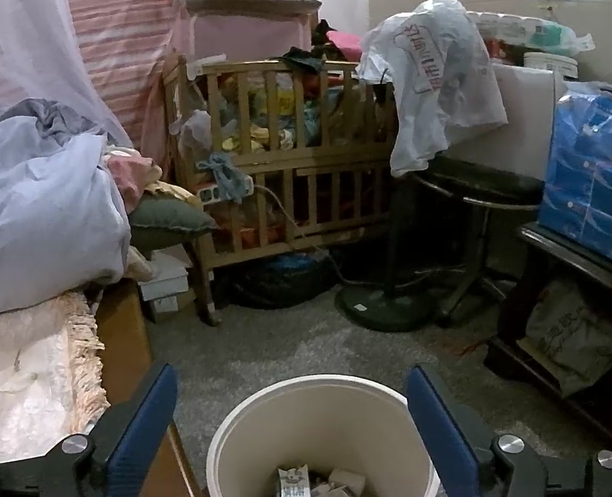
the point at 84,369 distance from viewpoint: 33.8 cm
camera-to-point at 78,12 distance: 111.6 cm
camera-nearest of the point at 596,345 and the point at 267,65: the point at 596,345
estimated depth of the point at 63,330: 39.8 cm
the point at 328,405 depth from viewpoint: 48.1 cm
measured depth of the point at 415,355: 103.4 cm
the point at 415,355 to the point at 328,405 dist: 63.3 cm
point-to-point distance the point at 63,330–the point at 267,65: 88.1 cm
